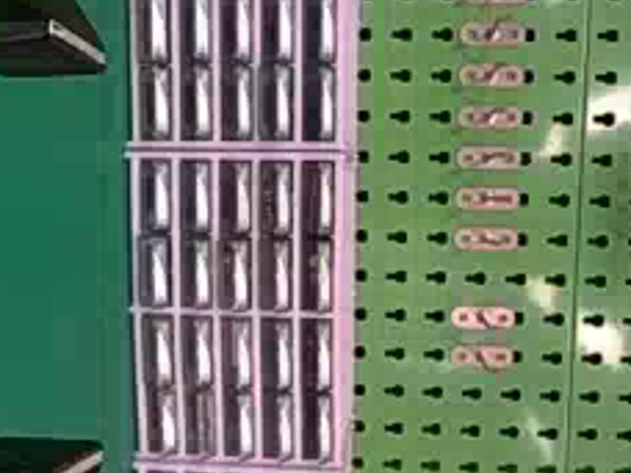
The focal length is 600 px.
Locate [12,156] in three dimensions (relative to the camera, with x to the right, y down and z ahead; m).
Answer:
(-0.223, -0.059, 0.470)

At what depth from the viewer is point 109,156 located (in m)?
0.610

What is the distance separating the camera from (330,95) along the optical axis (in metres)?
0.598

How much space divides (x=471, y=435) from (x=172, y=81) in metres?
0.553

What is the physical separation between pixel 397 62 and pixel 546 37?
18.3 cm

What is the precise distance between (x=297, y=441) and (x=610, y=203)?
46.8cm

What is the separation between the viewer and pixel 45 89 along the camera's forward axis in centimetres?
50.9

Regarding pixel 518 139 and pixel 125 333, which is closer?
pixel 125 333

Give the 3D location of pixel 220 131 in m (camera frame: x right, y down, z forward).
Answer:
(-0.094, -0.106, 0.623)

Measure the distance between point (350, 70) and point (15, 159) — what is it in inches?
13.97

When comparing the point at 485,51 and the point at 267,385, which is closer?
the point at 267,385

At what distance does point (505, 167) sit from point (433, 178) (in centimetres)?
9.0

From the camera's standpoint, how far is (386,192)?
0.749 metres

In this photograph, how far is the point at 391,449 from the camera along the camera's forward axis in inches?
30.20

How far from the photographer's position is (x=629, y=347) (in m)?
0.709

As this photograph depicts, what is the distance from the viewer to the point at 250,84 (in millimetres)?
612

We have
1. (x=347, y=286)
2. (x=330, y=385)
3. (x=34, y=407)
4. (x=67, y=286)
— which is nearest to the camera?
(x=34, y=407)

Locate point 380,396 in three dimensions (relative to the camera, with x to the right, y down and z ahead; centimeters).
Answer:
(8.6, 20.9, 76.5)

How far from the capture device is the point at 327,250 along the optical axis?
0.605 meters

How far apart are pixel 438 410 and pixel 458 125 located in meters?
0.364

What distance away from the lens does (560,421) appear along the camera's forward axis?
2.390 feet

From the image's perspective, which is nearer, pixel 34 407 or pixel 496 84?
pixel 34 407

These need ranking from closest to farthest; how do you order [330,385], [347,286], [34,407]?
[34,407] < [330,385] < [347,286]
